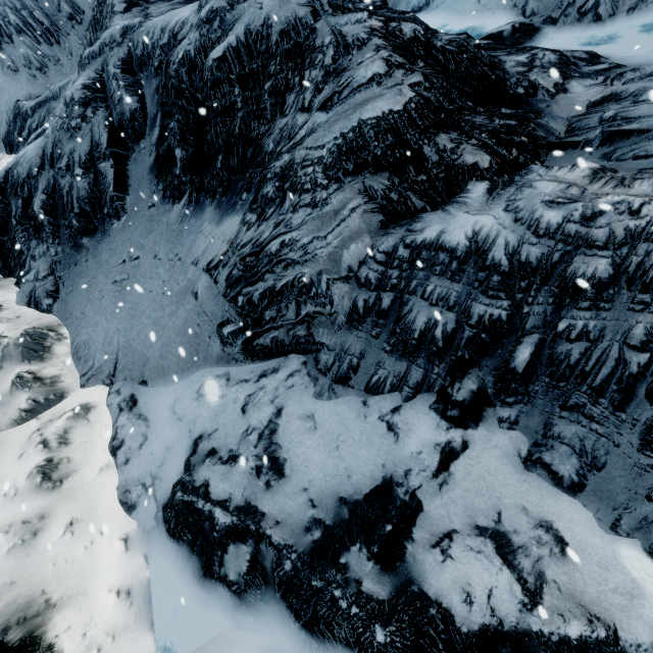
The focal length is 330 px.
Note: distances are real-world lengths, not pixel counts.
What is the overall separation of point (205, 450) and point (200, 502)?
0.69 m

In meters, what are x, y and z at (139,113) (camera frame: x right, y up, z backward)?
(-4.27, 4.85, -7.44)

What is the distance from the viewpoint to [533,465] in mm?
2941

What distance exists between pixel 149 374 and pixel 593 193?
19.9 ft

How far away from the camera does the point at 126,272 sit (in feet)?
20.6

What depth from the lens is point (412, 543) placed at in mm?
2734

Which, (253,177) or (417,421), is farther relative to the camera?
(253,177)

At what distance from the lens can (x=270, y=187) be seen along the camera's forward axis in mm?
4719

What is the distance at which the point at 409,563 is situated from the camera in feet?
8.68

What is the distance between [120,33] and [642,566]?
13.5 m

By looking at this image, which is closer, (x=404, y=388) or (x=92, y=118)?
(x=404, y=388)

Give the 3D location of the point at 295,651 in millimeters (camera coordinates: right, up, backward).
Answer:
(-292, -3054, -3068)

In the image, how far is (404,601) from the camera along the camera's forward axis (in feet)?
8.11

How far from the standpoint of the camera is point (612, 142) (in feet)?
12.3

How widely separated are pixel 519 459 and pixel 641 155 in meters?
3.41

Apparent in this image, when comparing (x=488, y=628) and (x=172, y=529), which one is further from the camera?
(x=172, y=529)

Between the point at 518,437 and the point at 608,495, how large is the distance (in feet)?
2.37

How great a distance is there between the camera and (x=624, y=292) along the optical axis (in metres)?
2.62

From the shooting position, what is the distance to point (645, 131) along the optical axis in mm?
3566

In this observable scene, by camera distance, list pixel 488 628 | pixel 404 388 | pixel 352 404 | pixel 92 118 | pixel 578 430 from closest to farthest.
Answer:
pixel 488 628
pixel 578 430
pixel 404 388
pixel 352 404
pixel 92 118

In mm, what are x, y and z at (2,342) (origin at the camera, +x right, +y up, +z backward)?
(-5647, -276, -5691)

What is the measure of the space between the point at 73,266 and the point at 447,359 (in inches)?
303

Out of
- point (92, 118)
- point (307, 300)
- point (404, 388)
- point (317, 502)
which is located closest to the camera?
point (317, 502)
